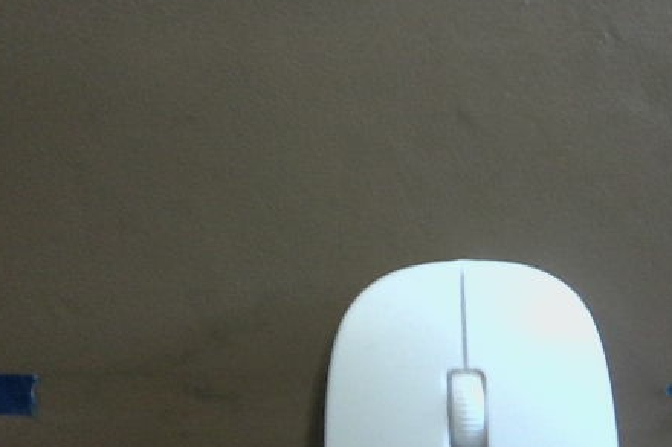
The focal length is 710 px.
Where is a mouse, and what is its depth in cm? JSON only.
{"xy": [471, 440], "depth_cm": 13.6}
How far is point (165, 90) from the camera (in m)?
0.158
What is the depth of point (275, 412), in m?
0.160
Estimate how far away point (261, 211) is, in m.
0.158
